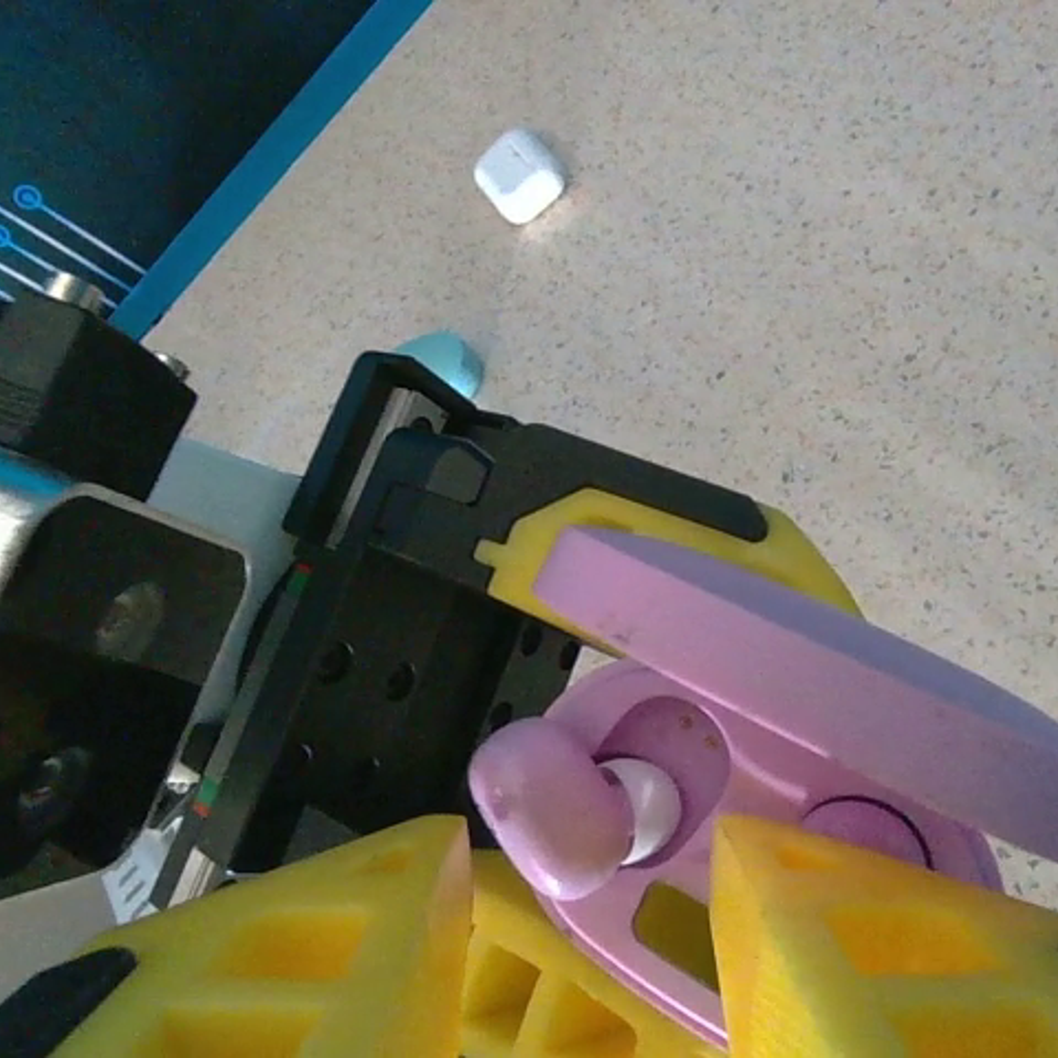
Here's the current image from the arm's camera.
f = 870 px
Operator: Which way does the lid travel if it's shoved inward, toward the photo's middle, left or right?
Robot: left
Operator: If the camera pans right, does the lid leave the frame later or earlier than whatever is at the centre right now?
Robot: later
